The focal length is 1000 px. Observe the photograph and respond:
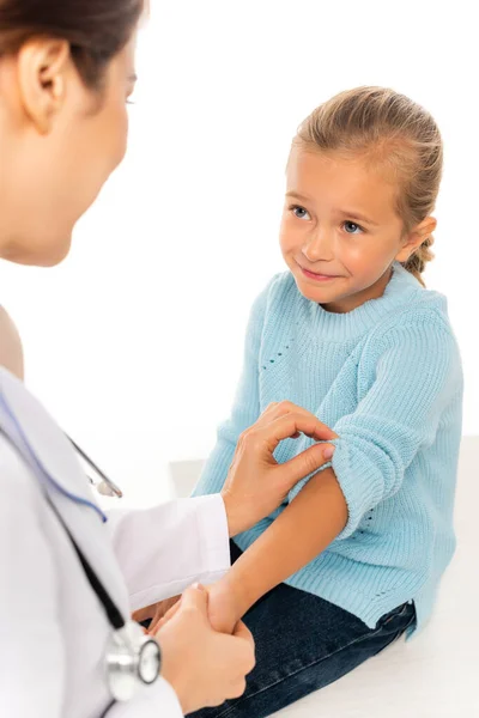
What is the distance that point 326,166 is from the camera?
1392 mm

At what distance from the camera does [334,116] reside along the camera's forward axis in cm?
142

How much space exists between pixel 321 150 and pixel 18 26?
0.72m

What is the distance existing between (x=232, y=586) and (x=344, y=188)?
56cm

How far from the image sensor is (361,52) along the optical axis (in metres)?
3.51

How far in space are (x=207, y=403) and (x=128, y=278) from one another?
636mm

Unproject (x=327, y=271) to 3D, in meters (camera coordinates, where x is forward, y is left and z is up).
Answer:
(1.44, -0.13, 0.13)

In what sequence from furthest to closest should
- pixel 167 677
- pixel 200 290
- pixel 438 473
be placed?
pixel 200 290, pixel 438 473, pixel 167 677

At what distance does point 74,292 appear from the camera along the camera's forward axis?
3248 millimetres

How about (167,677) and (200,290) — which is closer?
(167,677)

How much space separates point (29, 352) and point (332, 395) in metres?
1.74

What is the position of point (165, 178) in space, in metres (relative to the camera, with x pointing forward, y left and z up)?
(3.45, 0.25, 0.62)

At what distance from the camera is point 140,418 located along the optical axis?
2.75 metres

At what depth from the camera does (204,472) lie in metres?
1.70

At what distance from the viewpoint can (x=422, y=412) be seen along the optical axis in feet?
4.51

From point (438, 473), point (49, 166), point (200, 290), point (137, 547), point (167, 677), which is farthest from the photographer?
point (200, 290)

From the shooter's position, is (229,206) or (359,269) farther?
(229,206)

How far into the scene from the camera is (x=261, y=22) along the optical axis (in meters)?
3.47

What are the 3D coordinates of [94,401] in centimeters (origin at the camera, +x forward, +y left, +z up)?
(283, 41, -12)

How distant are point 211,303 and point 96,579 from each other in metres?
2.48

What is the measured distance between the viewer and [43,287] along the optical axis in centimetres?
326

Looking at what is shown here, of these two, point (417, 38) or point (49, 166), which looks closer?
point (49, 166)

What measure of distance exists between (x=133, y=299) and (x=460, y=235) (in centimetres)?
121
